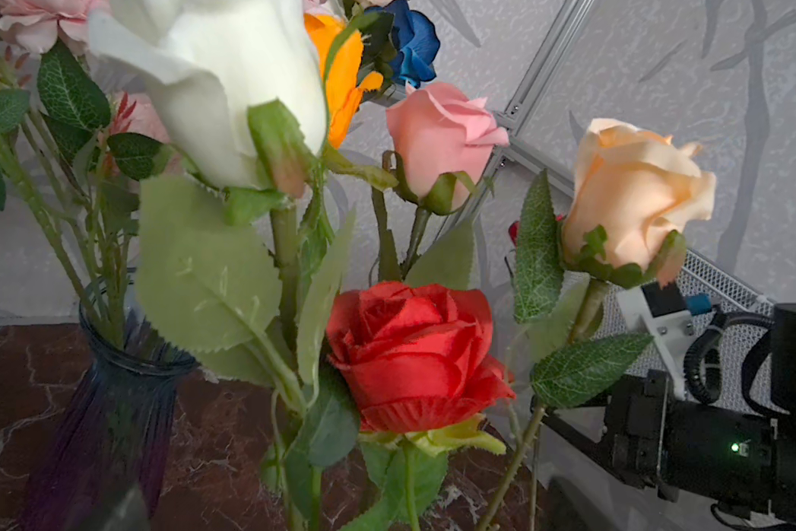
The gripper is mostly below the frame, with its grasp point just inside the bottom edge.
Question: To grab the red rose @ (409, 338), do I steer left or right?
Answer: right

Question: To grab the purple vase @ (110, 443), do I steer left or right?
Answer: left

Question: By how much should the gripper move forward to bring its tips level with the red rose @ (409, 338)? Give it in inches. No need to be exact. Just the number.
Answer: 4

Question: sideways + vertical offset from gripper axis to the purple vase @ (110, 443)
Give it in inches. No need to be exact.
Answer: left by 7, then down by 9

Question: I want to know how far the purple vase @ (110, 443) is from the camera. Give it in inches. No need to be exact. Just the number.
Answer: 15

